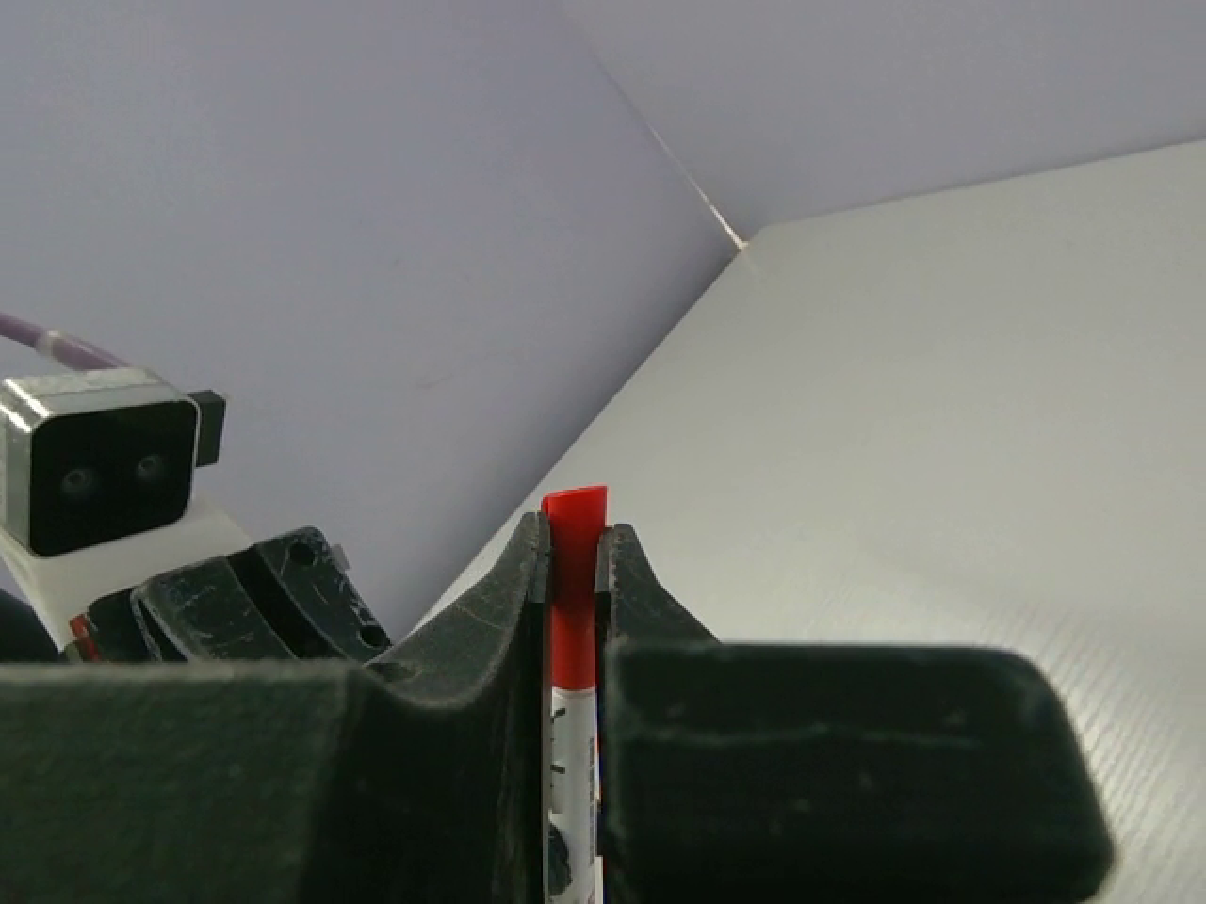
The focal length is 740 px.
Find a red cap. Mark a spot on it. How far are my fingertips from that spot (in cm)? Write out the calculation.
Where the fingertips would meet: pixel (601, 530), depth ≈ 14.9 cm
Red cap: pixel (575, 513), depth ≈ 14.5 cm
Ahead = object depth - fingertip depth = 14.5 - 14.9 = -0.4 cm
Right of the fingertips ≈ -0.5 cm
Down from the fingertips ≈ -0.4 cm
Total distance = sqrt(ahead^2 + right^2 + down^2) = sqrt((-0.4)^2 + (-0.5)^2 + (-0.4)^2) = 0.8 cm
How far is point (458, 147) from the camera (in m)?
0.741
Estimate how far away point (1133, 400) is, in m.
0.373
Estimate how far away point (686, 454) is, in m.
0.618
